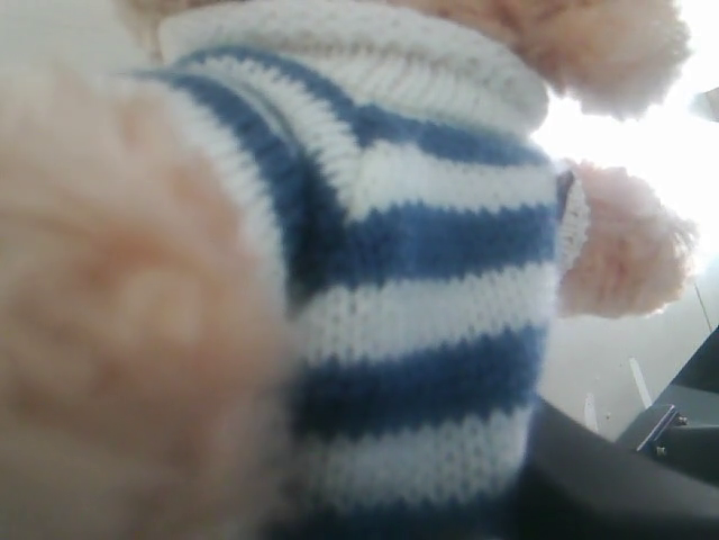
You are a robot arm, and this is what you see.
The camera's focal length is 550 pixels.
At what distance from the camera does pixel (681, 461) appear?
18.5 inches

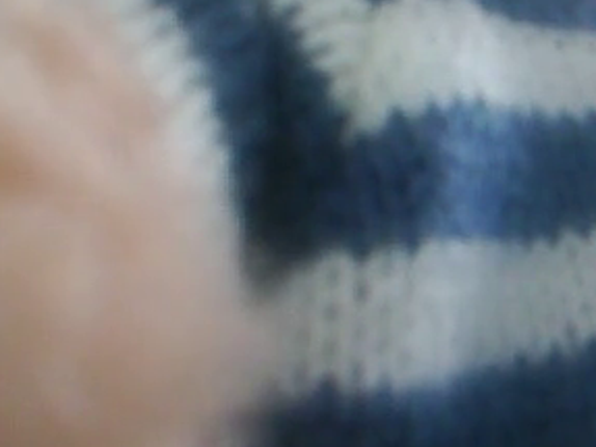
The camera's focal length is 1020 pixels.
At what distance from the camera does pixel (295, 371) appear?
2.7 inches

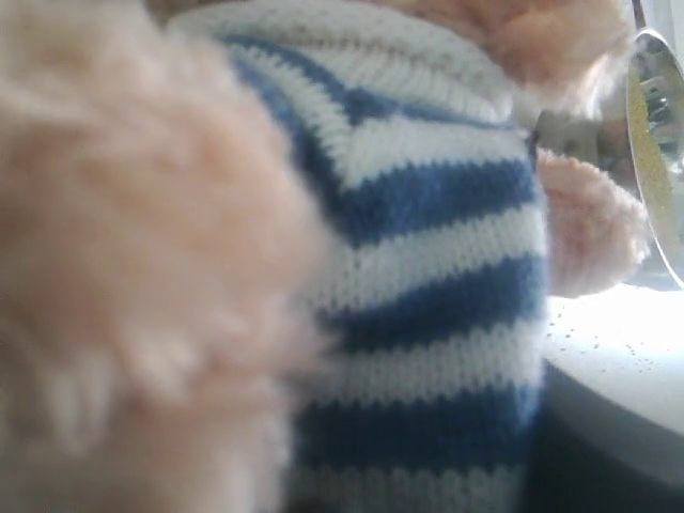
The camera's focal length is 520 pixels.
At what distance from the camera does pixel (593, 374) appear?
13.1 inches

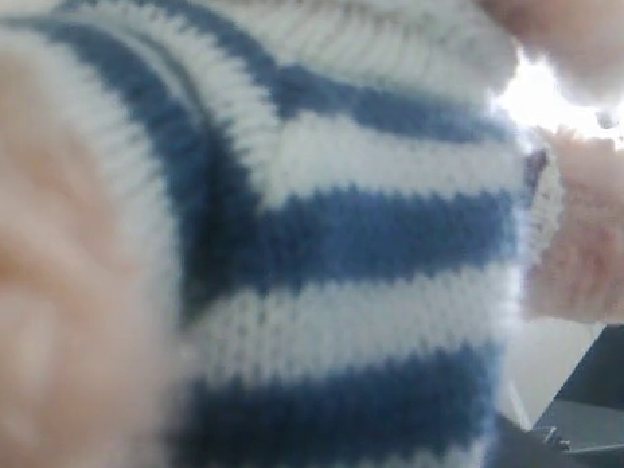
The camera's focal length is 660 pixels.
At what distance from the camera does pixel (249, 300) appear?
2.7 inches

